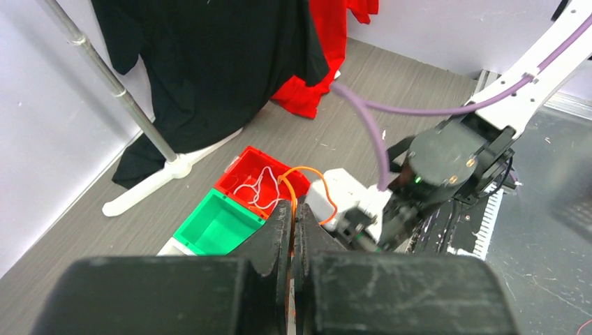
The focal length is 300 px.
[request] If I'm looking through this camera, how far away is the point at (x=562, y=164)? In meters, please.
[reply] 0.672
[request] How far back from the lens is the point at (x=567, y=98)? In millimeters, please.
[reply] 735
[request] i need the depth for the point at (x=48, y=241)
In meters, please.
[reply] 0.665
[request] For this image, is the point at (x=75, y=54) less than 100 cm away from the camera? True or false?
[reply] true
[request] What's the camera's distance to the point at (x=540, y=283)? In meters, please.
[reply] 0.561
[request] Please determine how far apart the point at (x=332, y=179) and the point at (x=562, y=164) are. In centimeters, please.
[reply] 69.9
